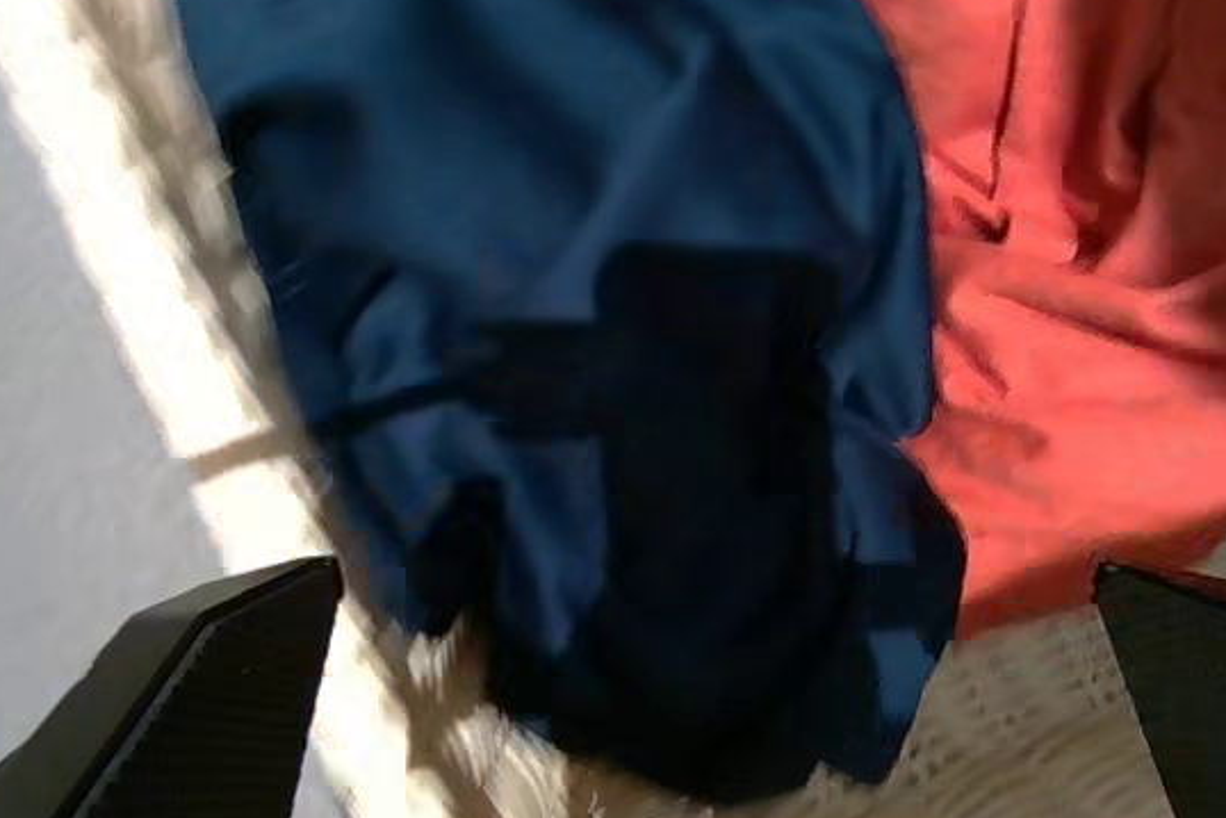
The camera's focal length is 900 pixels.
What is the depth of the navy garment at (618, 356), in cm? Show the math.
Real span: about 13.4 cm
Endpoints: (297, 392), (929, 323)
Apparent span = sqrt((929 - 297)^2 + (392 - 323)^2) = 636 px
Distance = focal length * real span / apparent span = 900 * 13.4 / 636 = 19.0 cm
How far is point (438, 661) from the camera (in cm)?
19.1
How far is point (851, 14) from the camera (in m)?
0.18
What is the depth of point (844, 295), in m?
0.19
